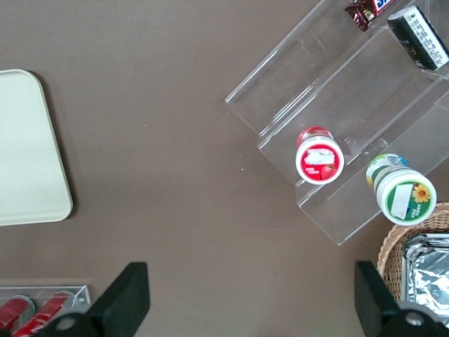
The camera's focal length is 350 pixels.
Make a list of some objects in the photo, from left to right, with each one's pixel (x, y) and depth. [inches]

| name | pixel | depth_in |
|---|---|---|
| white tub with red lid | [319, 160] | 15.8 |
| white tub with green lid | [403, 194] | 13.4 |

